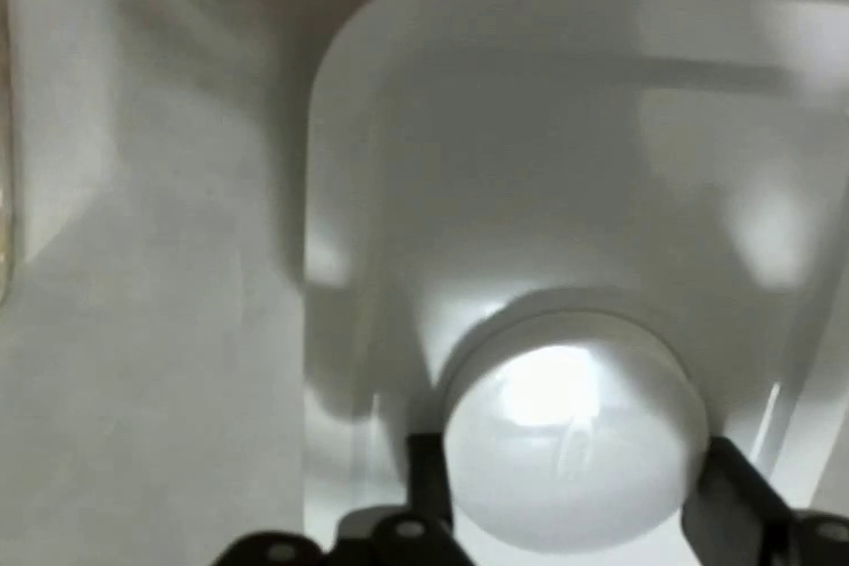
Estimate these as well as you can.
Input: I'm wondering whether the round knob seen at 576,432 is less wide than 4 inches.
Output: yes
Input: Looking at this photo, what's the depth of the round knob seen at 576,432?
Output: Looks like 15.7 centimeters.
